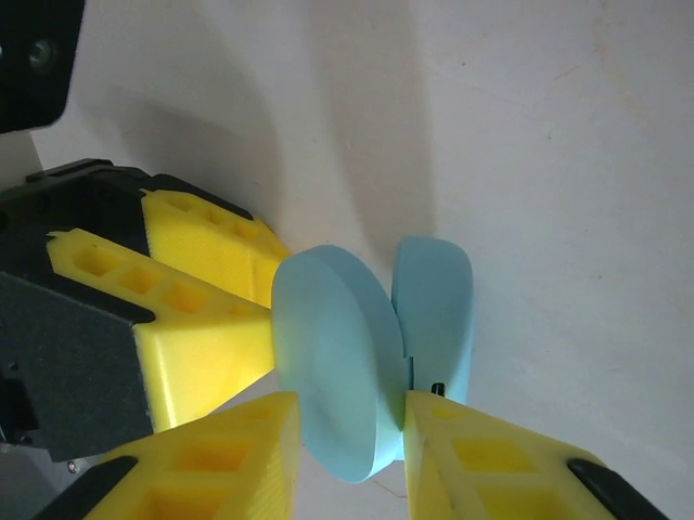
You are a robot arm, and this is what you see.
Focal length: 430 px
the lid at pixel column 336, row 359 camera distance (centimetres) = 9
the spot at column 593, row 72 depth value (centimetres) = 10
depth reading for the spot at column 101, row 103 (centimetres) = 21
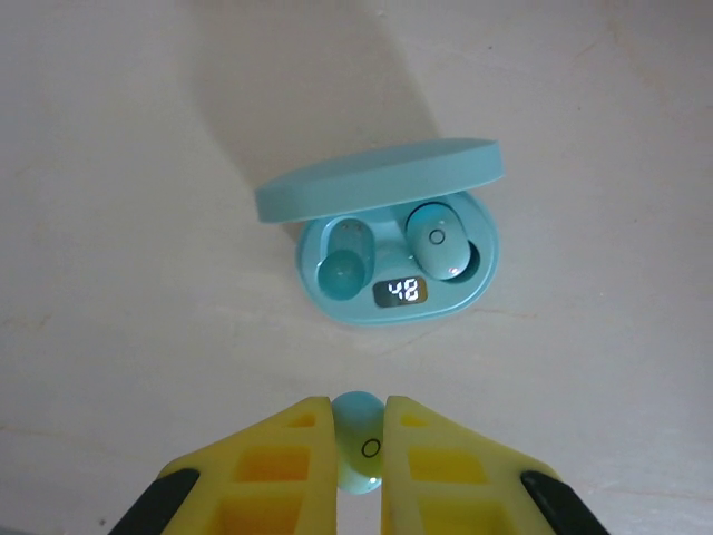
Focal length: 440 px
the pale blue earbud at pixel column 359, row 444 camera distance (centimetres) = 8
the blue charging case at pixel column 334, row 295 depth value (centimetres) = 13
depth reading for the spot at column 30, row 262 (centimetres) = 16
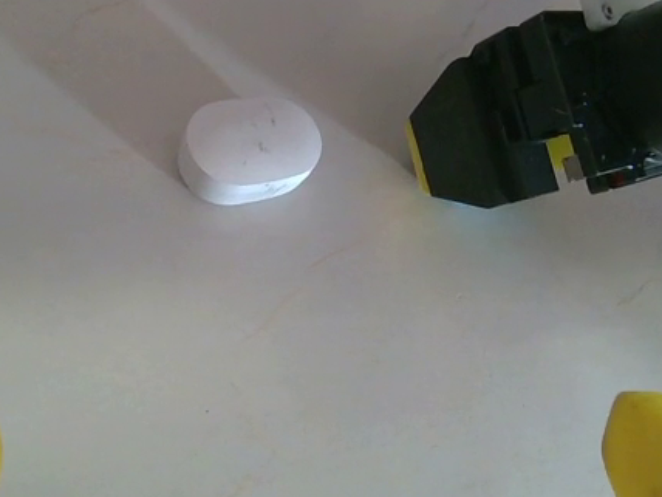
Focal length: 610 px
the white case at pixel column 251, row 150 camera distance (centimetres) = 24
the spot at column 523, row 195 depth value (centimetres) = 23
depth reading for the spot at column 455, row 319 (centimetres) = 28
